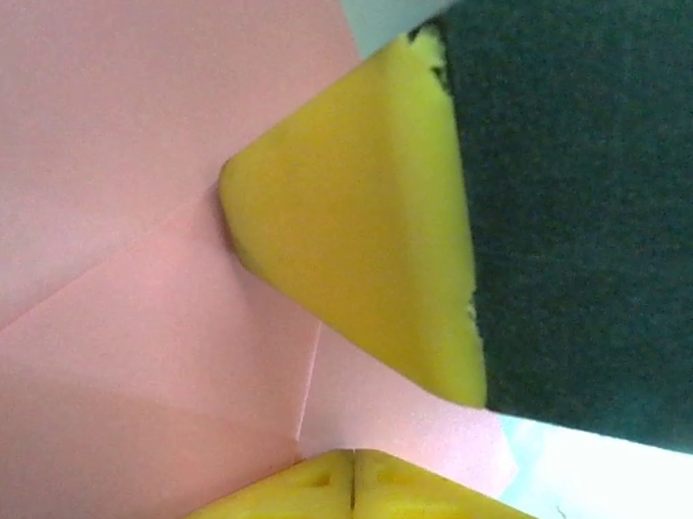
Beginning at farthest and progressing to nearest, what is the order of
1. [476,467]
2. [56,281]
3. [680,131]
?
[476,467] > [56,281] > [680,131]

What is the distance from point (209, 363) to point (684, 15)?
66mm

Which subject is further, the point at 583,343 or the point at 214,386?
the point at 214,386

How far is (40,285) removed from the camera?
0.203 ft

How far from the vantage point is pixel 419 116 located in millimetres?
43

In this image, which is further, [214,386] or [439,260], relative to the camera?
[214,386]

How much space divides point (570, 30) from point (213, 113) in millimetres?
49

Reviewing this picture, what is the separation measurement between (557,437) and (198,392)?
104 mm

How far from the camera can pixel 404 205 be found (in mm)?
46

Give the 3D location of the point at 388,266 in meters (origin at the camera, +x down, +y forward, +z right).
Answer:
(0.001, 0.049, 0.004)

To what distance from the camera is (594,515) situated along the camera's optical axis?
16.0cm

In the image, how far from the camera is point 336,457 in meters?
0.09

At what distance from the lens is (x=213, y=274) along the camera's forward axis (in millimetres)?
75

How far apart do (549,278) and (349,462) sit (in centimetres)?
5.3

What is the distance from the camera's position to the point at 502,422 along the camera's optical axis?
0.12 m

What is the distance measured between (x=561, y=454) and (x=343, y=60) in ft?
0.38

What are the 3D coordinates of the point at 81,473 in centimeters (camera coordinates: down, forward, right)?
(2.7, 6.6, -3.4)

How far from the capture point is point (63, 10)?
61 mm

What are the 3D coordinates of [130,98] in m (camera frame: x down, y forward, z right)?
(-0.020, 0.066, -0.027)

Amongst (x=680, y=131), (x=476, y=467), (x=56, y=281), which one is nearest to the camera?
(x=680, y=131)

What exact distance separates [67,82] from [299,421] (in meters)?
0.06

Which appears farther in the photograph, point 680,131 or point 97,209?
point 97,209

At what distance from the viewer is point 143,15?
0.07 m
